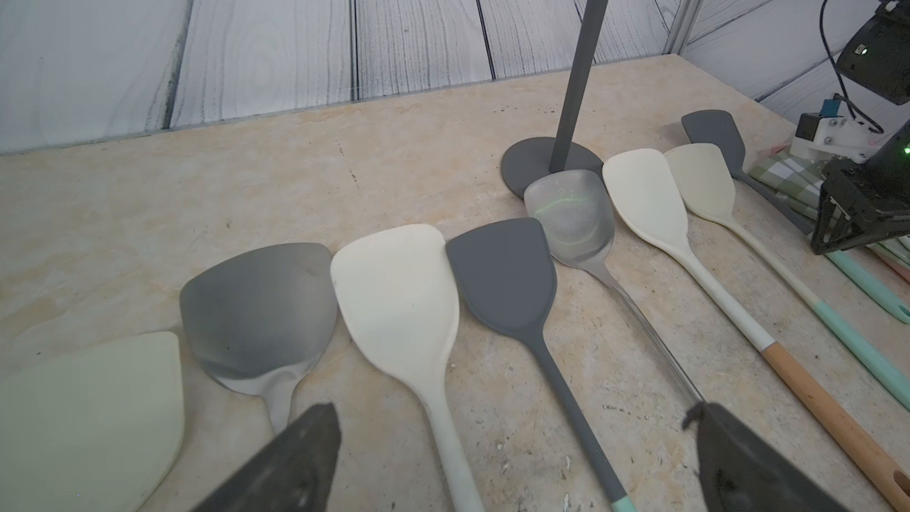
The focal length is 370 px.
Where does the kitchen utensil rack at column 592, row 0 sit relative to the end effector, in its frame, along all three axes? -> 8.0 cm to the right, then 9.4 cm up, then 31.2 cm forward
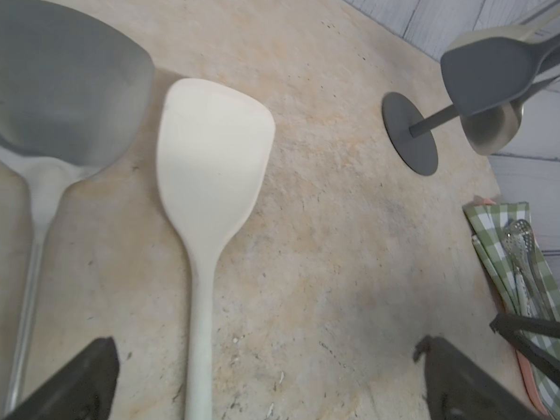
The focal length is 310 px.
Where does the dark grey spatula at column 480, row 75 sit relative to the end effector, in its frame, along all three axes? -> 26.3 cm to the right, then 1.1 cm up, then 32.0 cm forward
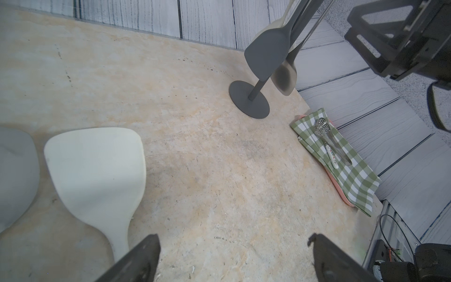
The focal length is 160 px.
Where does the blade at column 266, row 53 sit relative to the end effector, in its frame, along all three axes? -> 7.5 cm to the right, then 10.6 cm up, then 32.0 cm forward
